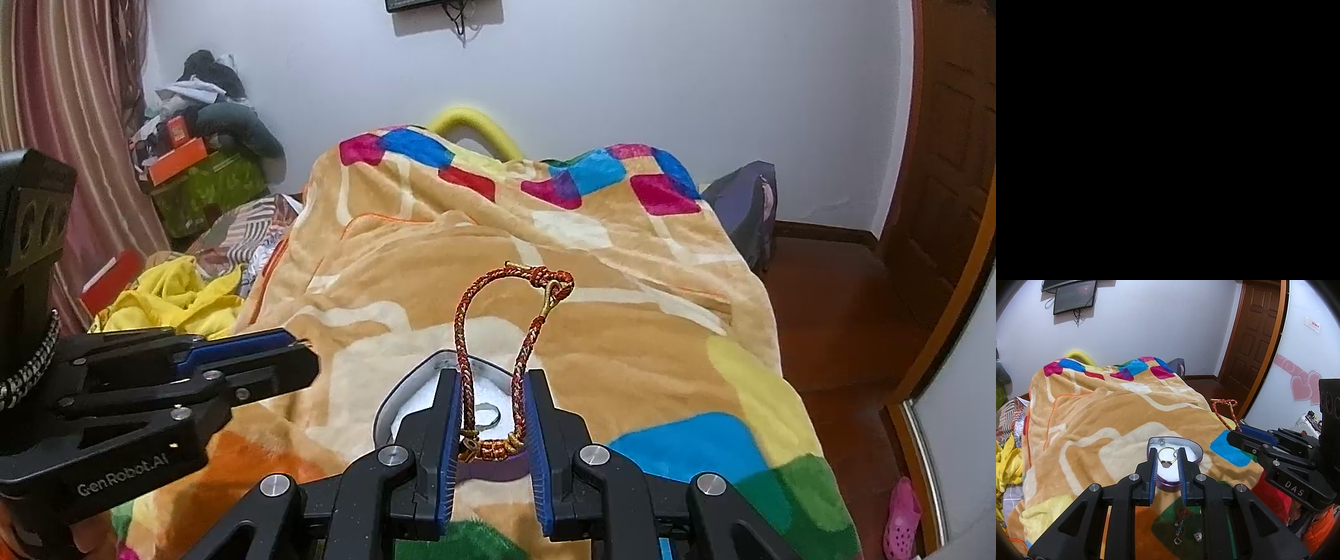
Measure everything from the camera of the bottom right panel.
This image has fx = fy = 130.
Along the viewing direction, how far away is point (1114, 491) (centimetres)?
6.9 cm or so.

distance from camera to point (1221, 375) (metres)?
It's about 2.027 m away.

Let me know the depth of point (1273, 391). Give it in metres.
Roughly 0.849 m from the viewpoint.

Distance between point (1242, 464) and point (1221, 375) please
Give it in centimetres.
Straight line: 210.2 cm.

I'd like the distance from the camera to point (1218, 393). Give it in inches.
It's 72.5 in away.

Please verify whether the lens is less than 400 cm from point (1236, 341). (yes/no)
yes

